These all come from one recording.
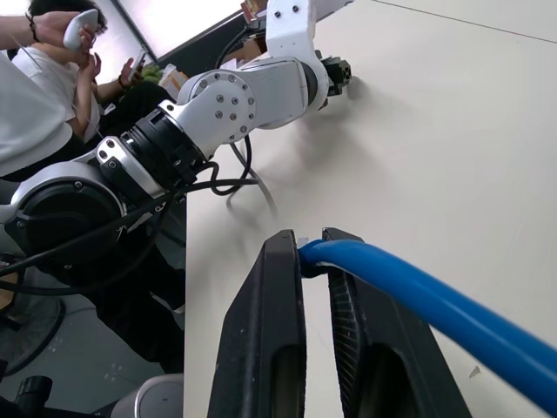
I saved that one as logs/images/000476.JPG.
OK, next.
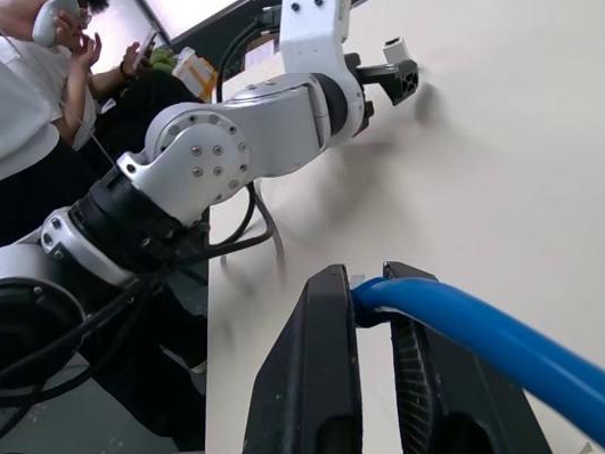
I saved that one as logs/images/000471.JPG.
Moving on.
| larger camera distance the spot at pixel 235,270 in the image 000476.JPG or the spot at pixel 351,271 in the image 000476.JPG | The spot at pixel 235,270 in the image 000476.JPG. |
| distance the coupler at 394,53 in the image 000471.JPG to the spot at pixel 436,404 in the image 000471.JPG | 15.7 in. |
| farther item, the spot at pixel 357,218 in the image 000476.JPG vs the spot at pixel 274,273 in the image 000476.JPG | The spot at pixel 357,218 in the image 000476.JPG. |
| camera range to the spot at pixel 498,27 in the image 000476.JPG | 14.6 in. |
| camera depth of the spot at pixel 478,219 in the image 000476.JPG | 9.0 in. |
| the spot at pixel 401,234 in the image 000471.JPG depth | 11.8 in. |
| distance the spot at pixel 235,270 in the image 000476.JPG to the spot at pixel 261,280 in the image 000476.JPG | 9.5 in. |
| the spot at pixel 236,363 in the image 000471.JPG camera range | 11.4 in. |
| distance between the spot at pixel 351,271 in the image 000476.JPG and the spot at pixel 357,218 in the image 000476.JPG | 8.7 in. |
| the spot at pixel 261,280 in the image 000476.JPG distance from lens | 2.7 in. |
